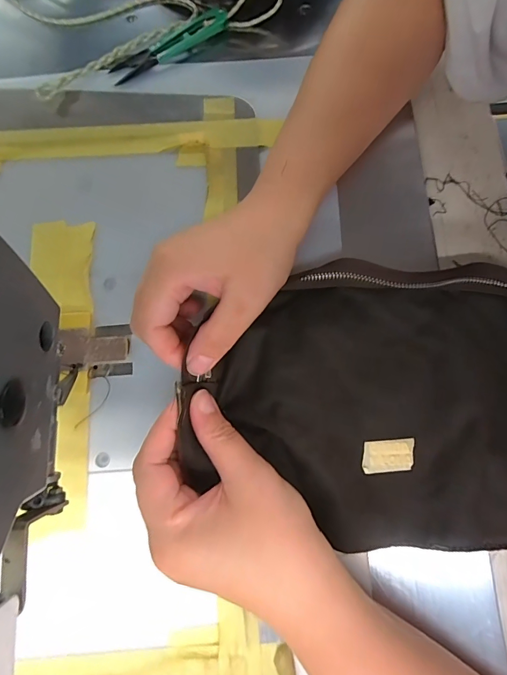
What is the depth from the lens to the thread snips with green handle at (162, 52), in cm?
30.1
